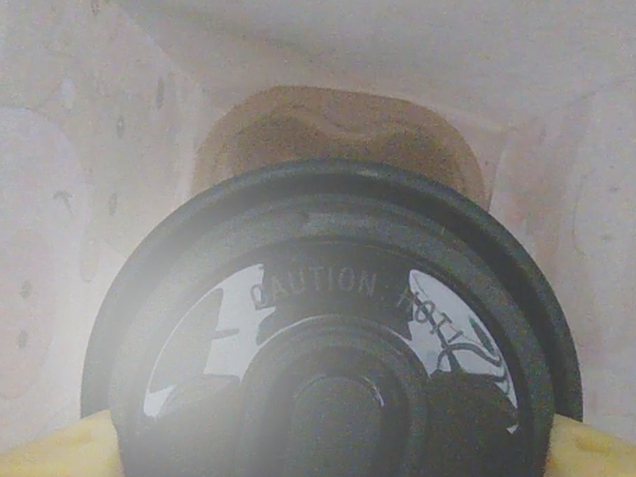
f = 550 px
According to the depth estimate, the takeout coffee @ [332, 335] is 8.0 cm from the camera.
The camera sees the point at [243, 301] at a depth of 8.3 cm.
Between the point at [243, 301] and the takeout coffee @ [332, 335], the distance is 1.4 cm.
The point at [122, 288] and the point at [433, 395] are 5.3 cm apart.
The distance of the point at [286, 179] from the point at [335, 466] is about 4.6 cm.
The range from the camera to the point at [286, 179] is 9.2 cm.
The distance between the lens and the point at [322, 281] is 8.3 cm.
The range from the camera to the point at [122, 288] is 9.2 cm.
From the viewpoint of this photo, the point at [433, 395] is 8.2 cm away.
